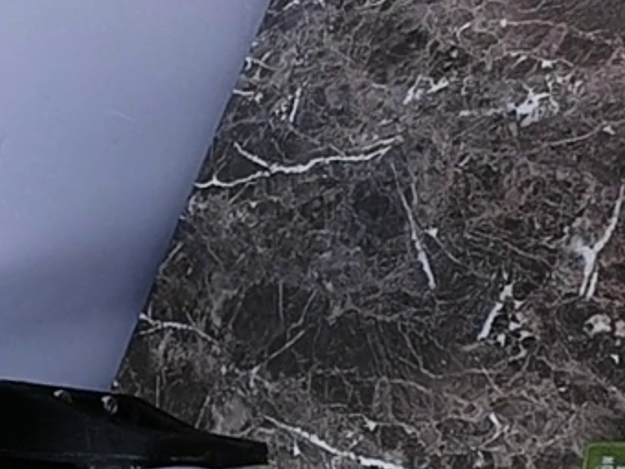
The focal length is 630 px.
what is distance of the spot at (386, 80) to the camera
In inches, please. Just the number.

20.9

need distance the spot at (32, 366) to the spot at (203, 11)
In inches, please. Just the number.

18.6

Compute the depth of the spot at (32, 366) in camera coordinates. In inches, please. Just the number.

26.0

Tell me how far into the scene the spot at (605, 32) sits, measured from the camera. In inches, please. Just the number.

15.2

Quick check: how far is the spot at (22, 234) from the spot at (386, 80) (inches)? Just the number.

16.3

